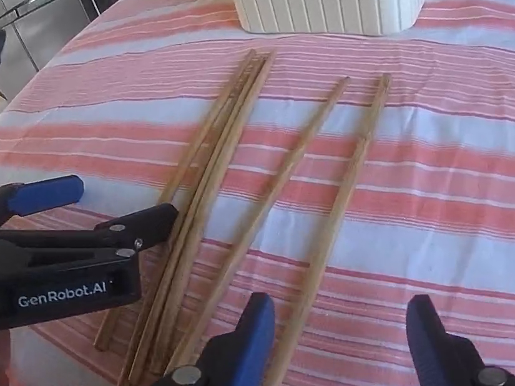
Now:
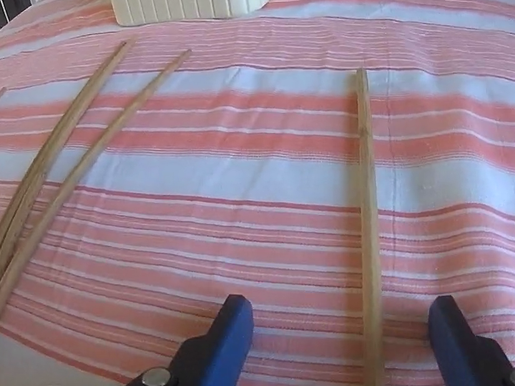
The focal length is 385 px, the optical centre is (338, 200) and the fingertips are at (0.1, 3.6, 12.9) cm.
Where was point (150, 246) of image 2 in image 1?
[359, 336]
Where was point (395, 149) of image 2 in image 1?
out of view
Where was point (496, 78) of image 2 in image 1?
out of view
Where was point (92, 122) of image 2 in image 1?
[249, 164]
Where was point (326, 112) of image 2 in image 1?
out of view
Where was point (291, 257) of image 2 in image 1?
[510, 353]
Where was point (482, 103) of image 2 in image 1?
out of view
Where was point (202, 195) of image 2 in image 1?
[411, 277]
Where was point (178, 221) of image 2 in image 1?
[387, 307]
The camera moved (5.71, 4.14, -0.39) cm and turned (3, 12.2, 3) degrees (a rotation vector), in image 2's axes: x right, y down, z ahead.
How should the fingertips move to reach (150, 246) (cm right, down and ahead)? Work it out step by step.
Match in image 1: (359, 336)
Lens distortion: too large to triangulate
Estimated depth: about 14.1 cm
Right of the camera: about -7.6 cm
Down from the camera: about 1.9 cm
From the fingertips = (right, down, depth) - fingertips = (-7.6, 1.9, 14.1) - (0.1, 3.6, 12.9) = (-7.7, -1.7, 1.2) cm
Between the fingers? no
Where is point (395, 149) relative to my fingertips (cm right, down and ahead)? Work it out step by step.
Match in image 1: out of view, so can't triangulate
Estimated depth: about 17.6 cm
Right of the camera = (x - centre x) * depth / focal length = (395 - 338) * 17.6 / 385 = 2.6 cm
Down from the camera = (y - centre y) * depth / focal length = (149 - 200) * 17.6 / 385 = -2.3 cm
From the fingertips = (right, down, depth) - fingertips = (2.6, -2.3, 17.6) - (0.1, 3.6, 12.9) = (2.5, -5.9, 4.7) cm
Between the fingers? no
